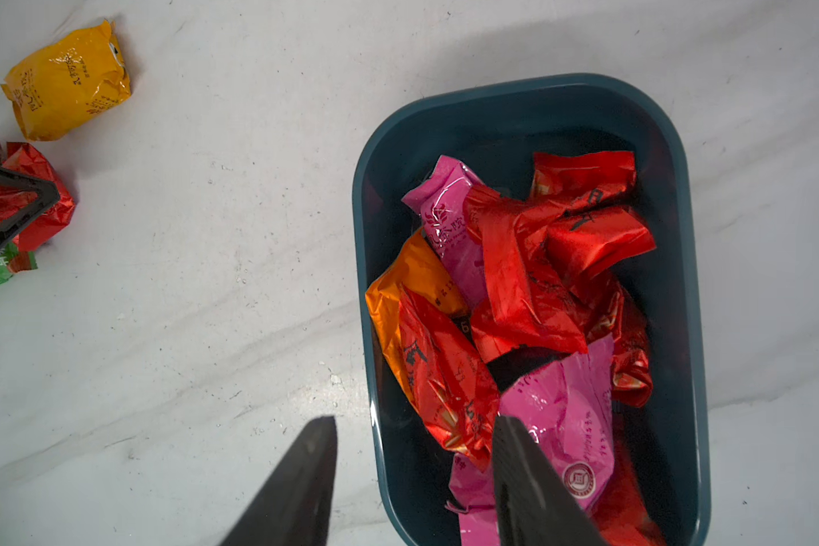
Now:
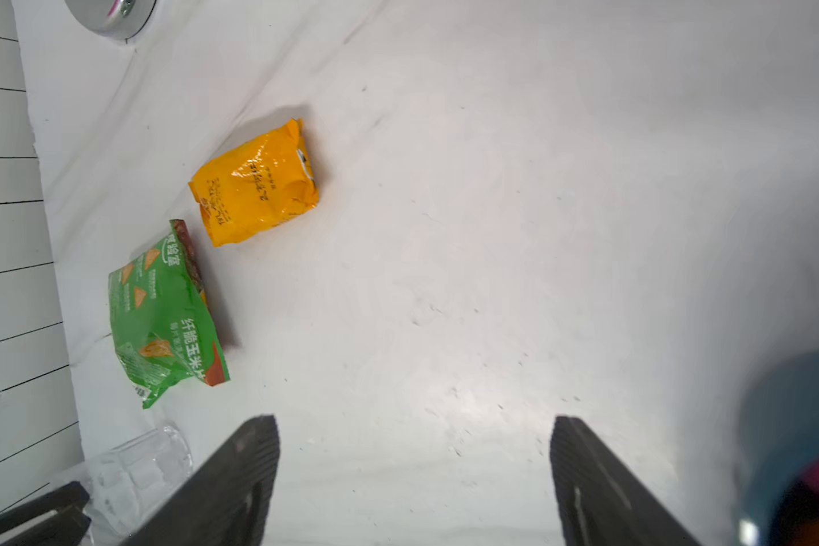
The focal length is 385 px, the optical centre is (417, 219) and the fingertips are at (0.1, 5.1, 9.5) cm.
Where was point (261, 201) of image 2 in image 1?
[74, 85]
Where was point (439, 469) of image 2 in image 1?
[230, 300]
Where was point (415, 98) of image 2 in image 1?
[208, 8]
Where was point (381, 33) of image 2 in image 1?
out of view
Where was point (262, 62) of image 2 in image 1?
out of view
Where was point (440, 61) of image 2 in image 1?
out of view
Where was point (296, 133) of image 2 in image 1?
[108, 31]
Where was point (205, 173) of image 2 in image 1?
[19, 69]
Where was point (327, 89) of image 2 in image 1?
[141, 3]
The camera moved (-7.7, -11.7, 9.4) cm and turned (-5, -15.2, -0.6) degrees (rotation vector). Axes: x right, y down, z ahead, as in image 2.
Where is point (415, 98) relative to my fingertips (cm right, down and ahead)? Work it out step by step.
In image 1: (208, 8)
Lens distortion: small, but non-square pixels can throw off triangulation
Estimated depth ≈ 22.3 cm
Right of the camera ≈ -0.1 cm
Down from the camera ≈ -6.6 cm
From the fingertips = (right, down, depth) - fingertips = (-0.1, -6.6, 22.3) - (0.1, 5.1, 9.5) = (-0.2, -11.7, 12.8) cm
If I closed now, would that point be between the fingertips? no
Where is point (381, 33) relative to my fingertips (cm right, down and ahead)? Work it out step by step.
In image 1: out of view, so can't triangulate
Estimated depth ≈ 22.9 cm
Right of the camera ≈ -2.1 cm
Down from the camera ≈ -10.3 cm
From the fingertips = (right, down, depth) - fingertips = (-2.1, -10.3, 22.9) - (0.1, 5.1, 9.5) = (-2.2, -15.4, 13.4) cm
If I closed now, would that point be between the fingertips? no
